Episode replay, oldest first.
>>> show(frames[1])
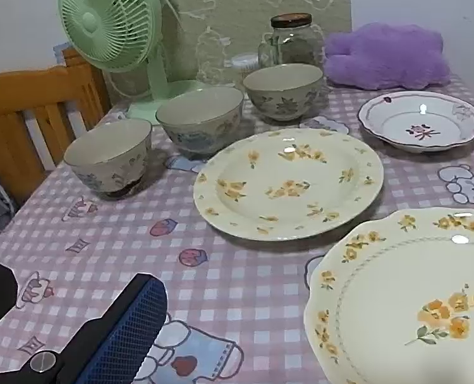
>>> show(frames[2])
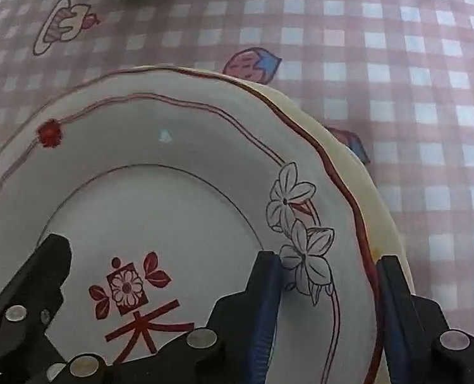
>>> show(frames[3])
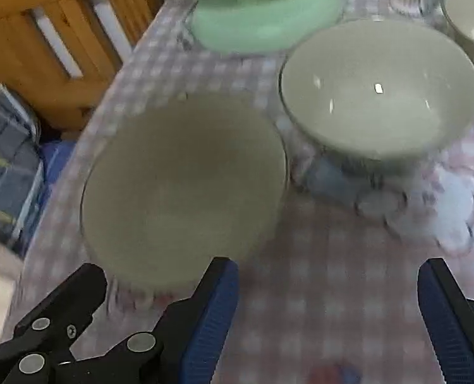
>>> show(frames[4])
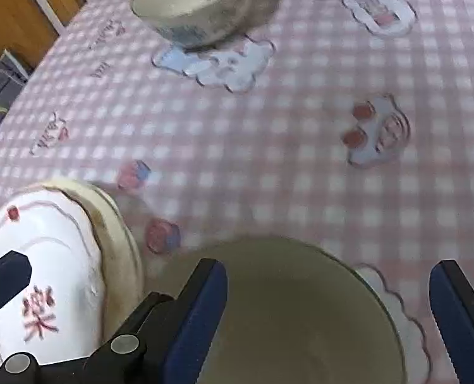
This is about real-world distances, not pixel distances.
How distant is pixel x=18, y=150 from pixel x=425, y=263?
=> 423 mm
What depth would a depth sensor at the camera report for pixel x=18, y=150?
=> 399 mm
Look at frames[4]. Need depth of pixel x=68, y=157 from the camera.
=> 359 mm
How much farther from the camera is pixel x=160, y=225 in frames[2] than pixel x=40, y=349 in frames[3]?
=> 50 mm
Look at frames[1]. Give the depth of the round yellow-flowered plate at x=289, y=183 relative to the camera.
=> 447 mm
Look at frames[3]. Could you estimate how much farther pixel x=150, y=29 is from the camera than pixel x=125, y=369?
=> 363 mm
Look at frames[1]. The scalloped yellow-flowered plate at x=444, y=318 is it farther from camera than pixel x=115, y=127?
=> No
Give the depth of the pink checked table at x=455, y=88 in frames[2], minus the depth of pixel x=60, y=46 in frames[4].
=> -301 mm
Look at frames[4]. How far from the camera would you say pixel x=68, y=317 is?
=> 243 mm
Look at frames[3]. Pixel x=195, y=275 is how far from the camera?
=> 187 mm
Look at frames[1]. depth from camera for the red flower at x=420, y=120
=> 512 mm
